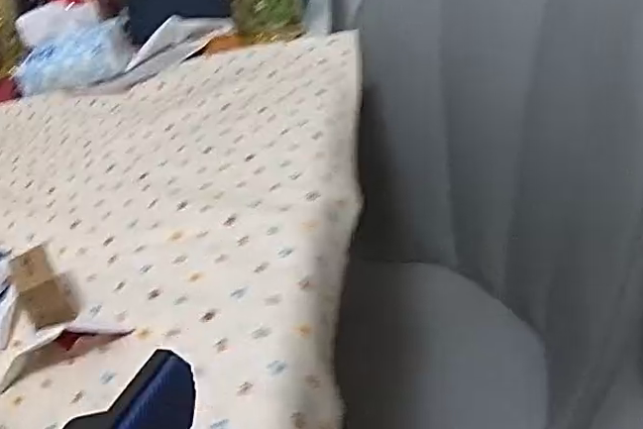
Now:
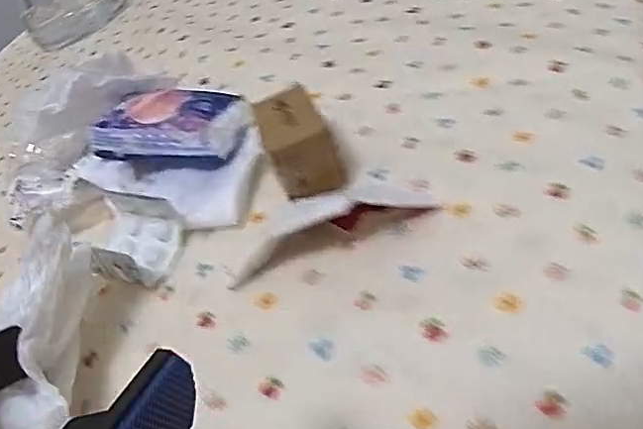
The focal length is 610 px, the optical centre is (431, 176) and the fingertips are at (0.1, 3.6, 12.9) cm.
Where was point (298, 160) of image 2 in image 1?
[34, 300]
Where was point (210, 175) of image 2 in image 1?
out of view
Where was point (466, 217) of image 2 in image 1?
[146, 338]
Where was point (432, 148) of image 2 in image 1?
[133, 289]
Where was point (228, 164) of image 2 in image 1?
out of view
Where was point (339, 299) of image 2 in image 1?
[62, 397]
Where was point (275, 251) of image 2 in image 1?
[23, 366]
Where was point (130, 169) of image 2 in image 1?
out of view
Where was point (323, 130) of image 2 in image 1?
[50, 280]
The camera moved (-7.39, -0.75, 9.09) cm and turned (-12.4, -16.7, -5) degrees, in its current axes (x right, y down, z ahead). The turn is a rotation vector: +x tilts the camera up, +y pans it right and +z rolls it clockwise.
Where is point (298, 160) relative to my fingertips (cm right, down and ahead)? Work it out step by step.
Match in image 1: (34, 300)
Lens distortion: too large to triangulate
Estimated depth ≈ 24.3 cm
Right of the camera = (x - centre x) * depth / focal length = (298 - 431) * 24.3 / 610 = -5.3 cm
Down from the camera = (y - centre y) * depth / focal length = (160 - 176) * 24.3 / 610 = -0.6 cm
Offset = (right, down, depth) - fingertips = (-5.3, -0.6, 24.3) - (0.1, 3.6, 12.9) = (-5.4, -4.2, 11.4) cm
Between the fingers? no
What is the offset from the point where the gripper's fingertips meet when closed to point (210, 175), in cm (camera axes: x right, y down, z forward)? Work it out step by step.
Match in image 1: out of view, so can't triangulate
Estimated depth ≈ 27.1 cm
Right of the camera ≈ -10.3 cm
Down from the camera ≈ 0.0 cm
Offset = (right, down, depth) - fingertips = (-10.3, 0.0, 27.1) - (0.1, 3.6, 12.9) = (-10.4, -3.6, 14.2) cm
Between the fingers? no
